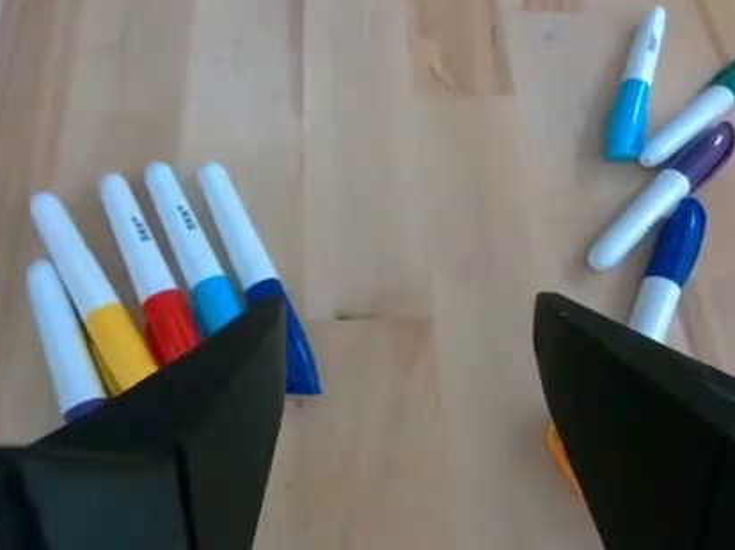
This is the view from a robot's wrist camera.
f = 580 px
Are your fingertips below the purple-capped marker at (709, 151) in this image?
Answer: yes
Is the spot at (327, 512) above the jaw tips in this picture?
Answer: no
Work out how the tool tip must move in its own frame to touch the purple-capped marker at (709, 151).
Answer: right: 4.8 inches / up: 0.2 inches / forward: 4.8 inches
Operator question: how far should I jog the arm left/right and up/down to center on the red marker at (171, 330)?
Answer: left: 2.7 inches / down: 1.4 inches
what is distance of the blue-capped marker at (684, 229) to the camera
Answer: 8.1 inches
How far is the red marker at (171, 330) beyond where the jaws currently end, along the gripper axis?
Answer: 2.2 inches
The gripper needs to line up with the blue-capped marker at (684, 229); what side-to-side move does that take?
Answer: right: 4.0 inches
